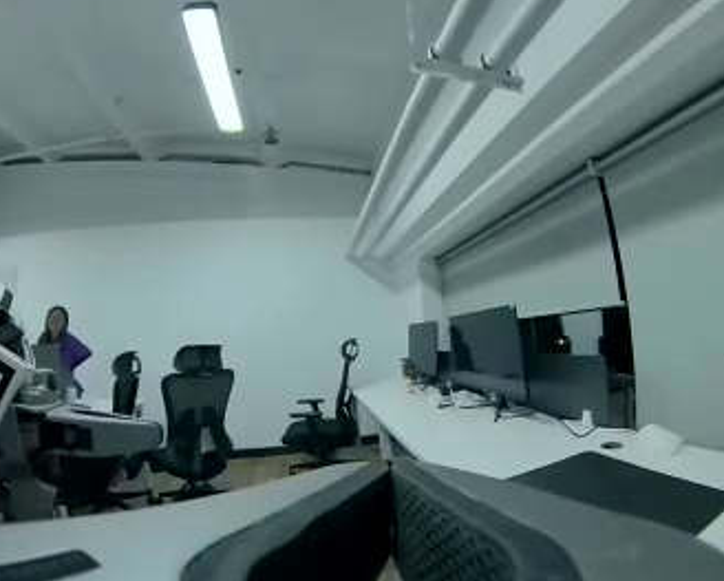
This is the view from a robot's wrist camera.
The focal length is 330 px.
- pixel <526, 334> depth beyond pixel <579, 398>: 0.84 meters
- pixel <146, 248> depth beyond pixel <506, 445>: 2.37 meters
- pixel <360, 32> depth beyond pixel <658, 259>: 1.21 meters
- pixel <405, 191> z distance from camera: 2.05 meters
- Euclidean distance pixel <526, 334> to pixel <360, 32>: 2.45 meters
